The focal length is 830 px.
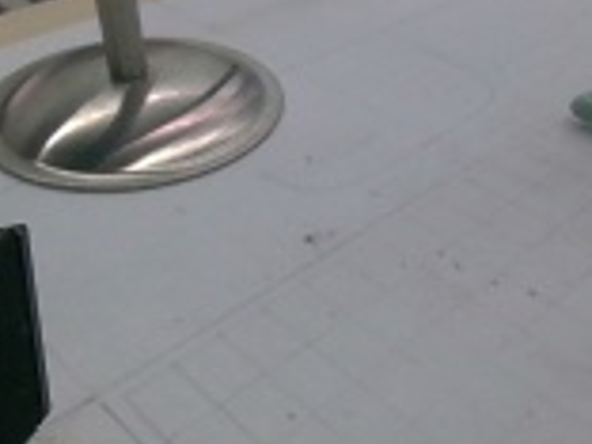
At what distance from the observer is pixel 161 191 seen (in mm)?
361

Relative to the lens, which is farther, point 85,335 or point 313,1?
point 313,1

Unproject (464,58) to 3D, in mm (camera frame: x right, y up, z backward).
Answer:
(96, 92, -457)

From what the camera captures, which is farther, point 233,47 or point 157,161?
point 233,47

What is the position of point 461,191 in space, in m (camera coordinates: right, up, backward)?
(0.073, 0.013, -0.357)

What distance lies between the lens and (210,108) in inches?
15.96

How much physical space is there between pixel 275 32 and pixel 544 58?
15.6 cm

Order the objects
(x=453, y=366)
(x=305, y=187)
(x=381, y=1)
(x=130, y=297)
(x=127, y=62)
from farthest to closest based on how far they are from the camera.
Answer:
(x=381, y=1) → (x=127, y=62) → (x=305, y=187) → (x=130, y=297) → (x=453, y=366)

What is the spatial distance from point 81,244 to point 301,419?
125mm

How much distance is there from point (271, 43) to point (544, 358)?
0.265 m

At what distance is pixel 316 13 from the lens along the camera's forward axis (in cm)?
50.8

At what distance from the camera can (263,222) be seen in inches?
13.51

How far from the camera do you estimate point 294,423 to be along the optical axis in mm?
261

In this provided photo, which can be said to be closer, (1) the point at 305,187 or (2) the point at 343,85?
(1) the point at 305,187

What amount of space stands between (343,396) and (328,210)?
0.328 ft

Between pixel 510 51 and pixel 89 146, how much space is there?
0.792 feet

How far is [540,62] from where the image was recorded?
17.86 inches

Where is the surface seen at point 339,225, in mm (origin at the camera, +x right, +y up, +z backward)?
(19, -1, -339)

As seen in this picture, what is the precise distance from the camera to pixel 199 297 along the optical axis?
1.007 ft

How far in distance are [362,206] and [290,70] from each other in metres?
0.128

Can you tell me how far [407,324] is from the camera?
0.293 meters

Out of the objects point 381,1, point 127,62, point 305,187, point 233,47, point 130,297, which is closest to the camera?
point 130,297

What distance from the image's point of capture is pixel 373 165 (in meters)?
0.374
